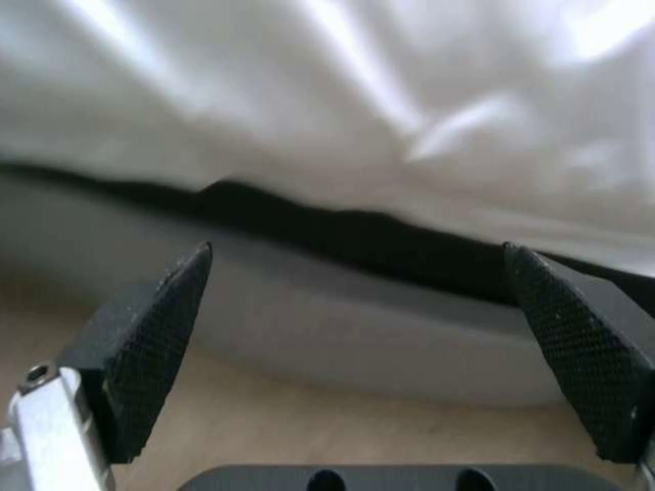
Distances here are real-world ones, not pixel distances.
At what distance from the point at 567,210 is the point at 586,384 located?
18.2 centimetres

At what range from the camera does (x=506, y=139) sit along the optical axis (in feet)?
0.65

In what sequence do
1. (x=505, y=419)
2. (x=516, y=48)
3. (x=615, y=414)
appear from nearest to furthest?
1. (x=615, y=414)
2. (x=516, y=48)
3. (x=505, y=419)

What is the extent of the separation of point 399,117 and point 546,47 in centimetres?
7.9

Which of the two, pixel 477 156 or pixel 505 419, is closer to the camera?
pixel 477 156

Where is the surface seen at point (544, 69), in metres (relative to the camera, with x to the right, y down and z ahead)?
(0.118, -0.071, 0.179)

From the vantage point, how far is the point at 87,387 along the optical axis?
0.221 ft

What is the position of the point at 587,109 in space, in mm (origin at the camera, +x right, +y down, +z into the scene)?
(149, -58, 188)

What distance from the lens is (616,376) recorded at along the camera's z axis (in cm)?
7.5

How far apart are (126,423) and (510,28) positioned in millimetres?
201

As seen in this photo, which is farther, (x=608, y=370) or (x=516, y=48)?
(x=516, y=48)

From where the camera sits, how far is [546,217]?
235 mm

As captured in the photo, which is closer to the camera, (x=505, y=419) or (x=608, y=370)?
(x=608, y=370)

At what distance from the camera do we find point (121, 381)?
2.79 inches

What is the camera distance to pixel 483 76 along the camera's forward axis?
0.601 ft

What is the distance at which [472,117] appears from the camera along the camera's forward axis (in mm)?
194

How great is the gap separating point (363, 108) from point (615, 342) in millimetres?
149

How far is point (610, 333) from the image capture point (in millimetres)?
76

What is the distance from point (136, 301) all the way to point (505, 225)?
0.799 feet

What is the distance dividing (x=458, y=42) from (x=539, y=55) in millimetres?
45

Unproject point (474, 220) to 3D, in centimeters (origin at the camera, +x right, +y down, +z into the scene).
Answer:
(10.9, -1.3, 24.5)

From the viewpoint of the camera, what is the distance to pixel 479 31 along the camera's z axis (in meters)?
0.17

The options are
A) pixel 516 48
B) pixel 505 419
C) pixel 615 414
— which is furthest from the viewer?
pixel 505 419
